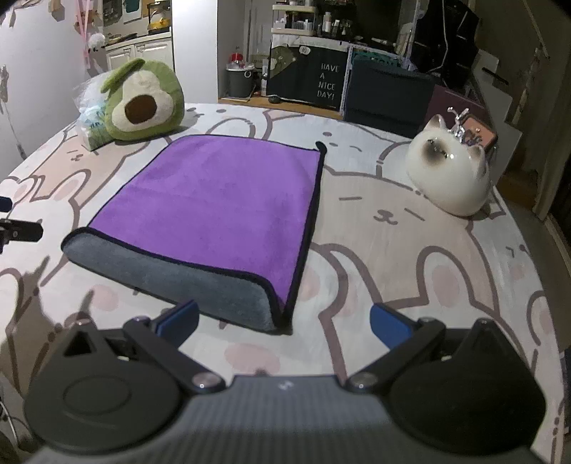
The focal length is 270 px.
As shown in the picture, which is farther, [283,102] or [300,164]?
[283,102]

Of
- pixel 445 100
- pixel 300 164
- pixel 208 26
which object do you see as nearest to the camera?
pixel 300 164

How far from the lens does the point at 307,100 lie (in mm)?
1924

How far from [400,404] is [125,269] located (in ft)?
0.915

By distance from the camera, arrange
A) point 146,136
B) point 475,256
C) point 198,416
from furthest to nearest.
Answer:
point 146,136 → point 475,256 → point 198,416

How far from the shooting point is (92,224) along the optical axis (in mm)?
293

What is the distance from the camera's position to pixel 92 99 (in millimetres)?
402

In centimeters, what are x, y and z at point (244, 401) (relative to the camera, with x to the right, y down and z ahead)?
(-0.9, 3.4, 4.9)

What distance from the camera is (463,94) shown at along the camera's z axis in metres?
1.400

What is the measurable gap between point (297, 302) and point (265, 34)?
2.526 m

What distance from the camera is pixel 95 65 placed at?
77.2 centimetres

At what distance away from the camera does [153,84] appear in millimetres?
414

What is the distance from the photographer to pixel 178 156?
412mm

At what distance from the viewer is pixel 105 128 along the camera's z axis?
1.408 feet

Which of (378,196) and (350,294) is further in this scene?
(378,196)

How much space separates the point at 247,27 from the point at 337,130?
7.133 feet

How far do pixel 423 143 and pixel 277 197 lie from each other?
264 millimetres

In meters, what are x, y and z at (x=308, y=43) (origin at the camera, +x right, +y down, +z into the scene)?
(0.177, -1.493, 1.575)

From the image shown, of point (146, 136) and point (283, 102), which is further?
point (283, 102)

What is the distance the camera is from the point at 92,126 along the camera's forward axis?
0.405m

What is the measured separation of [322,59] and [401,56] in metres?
0.596

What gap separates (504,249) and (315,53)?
1.938m

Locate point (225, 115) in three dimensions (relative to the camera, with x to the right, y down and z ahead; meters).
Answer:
(-0.136, -0.293, 0.548)
